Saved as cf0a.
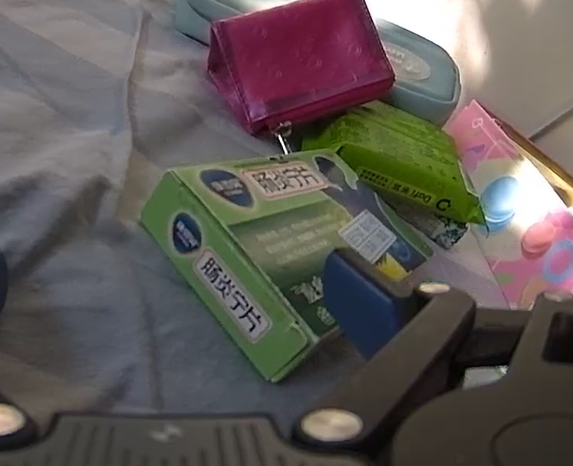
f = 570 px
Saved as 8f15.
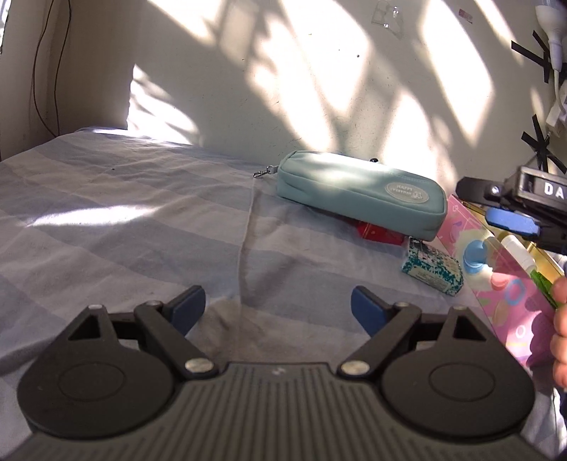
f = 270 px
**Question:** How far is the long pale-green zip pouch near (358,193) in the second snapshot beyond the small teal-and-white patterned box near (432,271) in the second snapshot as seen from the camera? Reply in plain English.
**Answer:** By about 4.6 centimeters.

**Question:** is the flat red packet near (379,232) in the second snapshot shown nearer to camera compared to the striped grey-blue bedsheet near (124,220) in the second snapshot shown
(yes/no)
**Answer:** no

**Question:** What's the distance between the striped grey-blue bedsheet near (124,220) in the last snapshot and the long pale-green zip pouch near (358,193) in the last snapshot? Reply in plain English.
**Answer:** Around 24.2 centimeters, point to point.

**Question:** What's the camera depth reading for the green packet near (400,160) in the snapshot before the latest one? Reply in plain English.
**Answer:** Looks like 32.9 centimeters.

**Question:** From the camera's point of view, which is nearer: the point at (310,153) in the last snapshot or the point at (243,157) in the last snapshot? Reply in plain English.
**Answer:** the point at (310,153) in the last snapshot

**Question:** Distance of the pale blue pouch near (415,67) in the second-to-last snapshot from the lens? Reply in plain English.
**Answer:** The depth is 40.6 centimeters.

